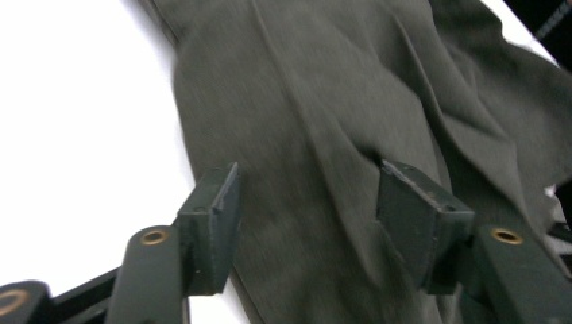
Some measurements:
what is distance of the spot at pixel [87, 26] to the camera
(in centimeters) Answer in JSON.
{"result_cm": 17.6}
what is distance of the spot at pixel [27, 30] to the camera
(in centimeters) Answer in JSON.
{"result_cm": 16.3}
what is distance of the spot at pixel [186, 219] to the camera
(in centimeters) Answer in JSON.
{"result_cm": 6.9}
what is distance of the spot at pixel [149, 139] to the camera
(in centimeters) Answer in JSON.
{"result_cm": 16.9}
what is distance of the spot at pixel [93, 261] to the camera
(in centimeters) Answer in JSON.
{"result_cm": 14.2}
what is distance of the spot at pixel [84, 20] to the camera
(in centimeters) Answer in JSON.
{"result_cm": 17.6}
